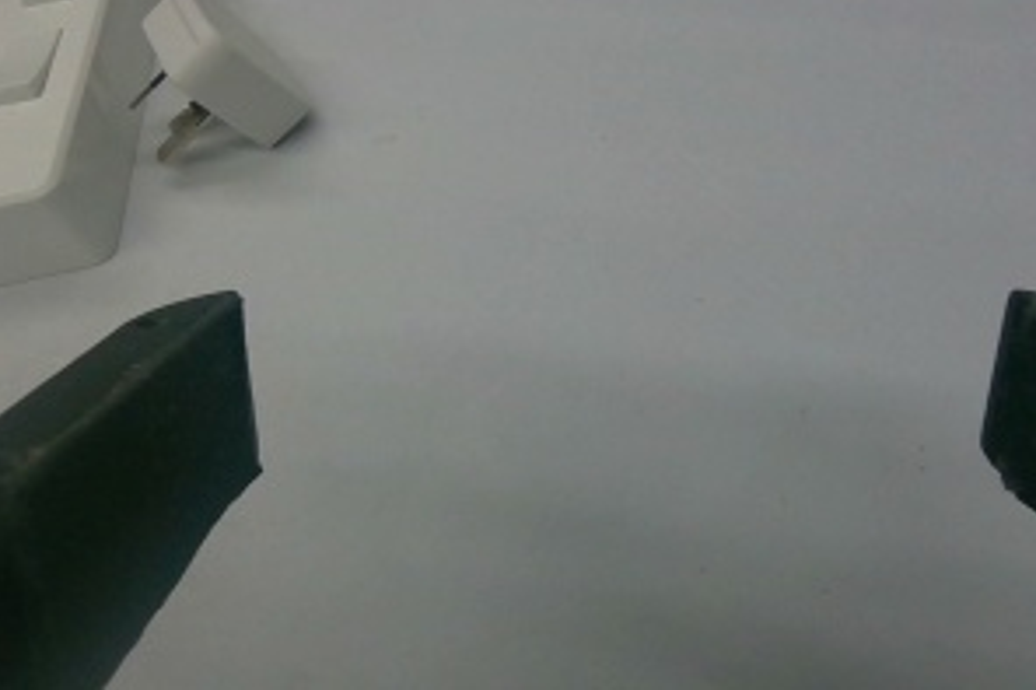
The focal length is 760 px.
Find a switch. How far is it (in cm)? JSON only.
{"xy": [12, 85], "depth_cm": 18.2}
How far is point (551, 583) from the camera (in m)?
0.127
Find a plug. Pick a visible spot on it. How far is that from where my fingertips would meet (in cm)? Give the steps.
Where the fingertips would meet: at (604, 313), depth ≈ 11.2 cm
Plug: at (218, 64), depth ≈ 17.6 cm
Forward = object depth - fingertip depth = 17.6 - 11.2 = 6.4 cm
Right of the fingertips ≈ -8.5 cm
Down from the fingertips ≈ -5.4 cm
Total distance = √(forward² + right² + down²) = √(6.4² + (-8.5)² + (-5.4)²) = 11.9 cm
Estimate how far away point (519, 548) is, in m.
0.131
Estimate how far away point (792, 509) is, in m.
0.131
